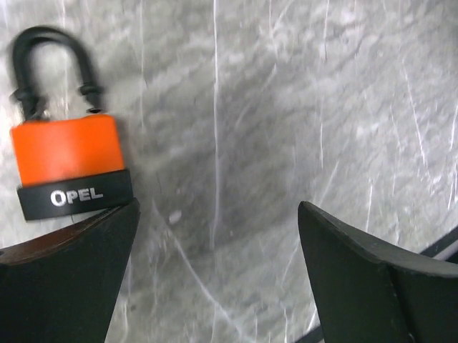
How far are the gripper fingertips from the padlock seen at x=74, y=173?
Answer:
7.0 centimetres away.
